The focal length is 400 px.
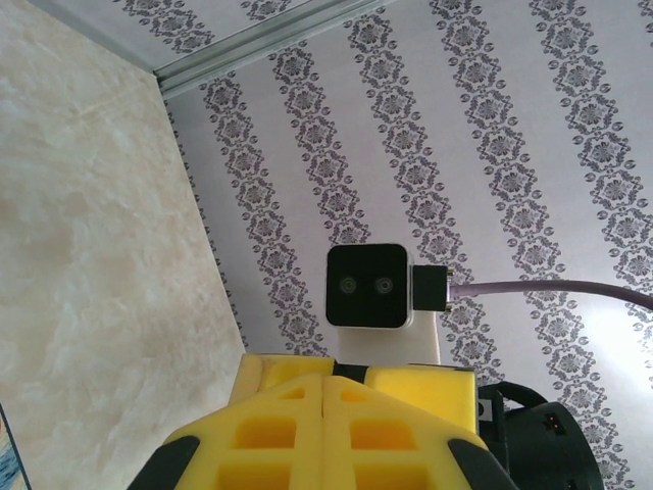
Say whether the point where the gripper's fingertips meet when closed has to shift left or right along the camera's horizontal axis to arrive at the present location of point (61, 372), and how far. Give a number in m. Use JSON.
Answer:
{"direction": "left", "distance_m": 0.202}

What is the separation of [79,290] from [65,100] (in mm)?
206

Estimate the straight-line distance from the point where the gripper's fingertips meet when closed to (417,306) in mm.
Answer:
106

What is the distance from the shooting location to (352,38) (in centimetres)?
65.1

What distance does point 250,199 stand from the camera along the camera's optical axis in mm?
700

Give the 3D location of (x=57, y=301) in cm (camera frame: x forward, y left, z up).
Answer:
(32.6, 21.5, -4.4)

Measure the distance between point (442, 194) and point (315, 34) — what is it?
1.103 ft

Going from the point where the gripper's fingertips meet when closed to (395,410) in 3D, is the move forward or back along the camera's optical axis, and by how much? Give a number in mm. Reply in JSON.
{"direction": "back", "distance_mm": 20}

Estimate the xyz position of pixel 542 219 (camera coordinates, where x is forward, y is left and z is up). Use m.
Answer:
(0.622, -0.347, 0.044)

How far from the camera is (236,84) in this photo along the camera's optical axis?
2.262 ft

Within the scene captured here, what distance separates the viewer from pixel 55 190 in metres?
0.361

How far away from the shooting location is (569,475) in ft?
0.651

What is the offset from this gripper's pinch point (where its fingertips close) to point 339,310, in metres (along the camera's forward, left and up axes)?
(0.102, -0.009, 0.004)

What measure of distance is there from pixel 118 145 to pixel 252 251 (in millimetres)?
289

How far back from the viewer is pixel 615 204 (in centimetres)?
60.2

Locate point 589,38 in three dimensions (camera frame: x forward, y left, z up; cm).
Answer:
(59.2, -40.2, 31.3)

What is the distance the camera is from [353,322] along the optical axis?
0.191m

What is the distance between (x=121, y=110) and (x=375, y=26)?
1.351 feet

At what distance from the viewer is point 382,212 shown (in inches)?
26.17

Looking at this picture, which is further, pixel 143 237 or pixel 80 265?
pixel 143 237

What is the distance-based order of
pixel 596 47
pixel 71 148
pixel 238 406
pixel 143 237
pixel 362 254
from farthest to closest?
pixel 596 47 → pixel 143 237 → pixel 71 148 → pixel 362 254 → pixel 238 406

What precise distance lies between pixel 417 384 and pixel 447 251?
57.3 cm

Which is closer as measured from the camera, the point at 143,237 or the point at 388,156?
the point at 143,237

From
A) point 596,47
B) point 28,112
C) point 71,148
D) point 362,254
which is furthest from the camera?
point 596,47

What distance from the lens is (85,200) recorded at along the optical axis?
394 mm

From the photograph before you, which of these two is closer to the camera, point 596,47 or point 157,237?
point 157,237

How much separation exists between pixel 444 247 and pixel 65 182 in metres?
0.524
